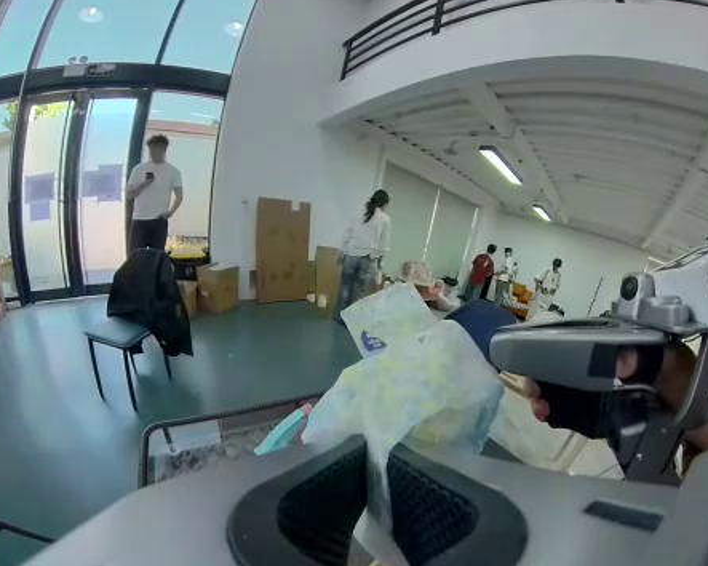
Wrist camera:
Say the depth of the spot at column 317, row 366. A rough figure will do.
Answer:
71 inches
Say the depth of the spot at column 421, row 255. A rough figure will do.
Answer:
189 inches
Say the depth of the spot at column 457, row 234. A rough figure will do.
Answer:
210 inches
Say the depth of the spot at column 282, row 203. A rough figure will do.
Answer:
108 inches
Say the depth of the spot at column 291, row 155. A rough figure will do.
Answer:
113 inches
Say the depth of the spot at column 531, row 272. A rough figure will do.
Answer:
200 inches
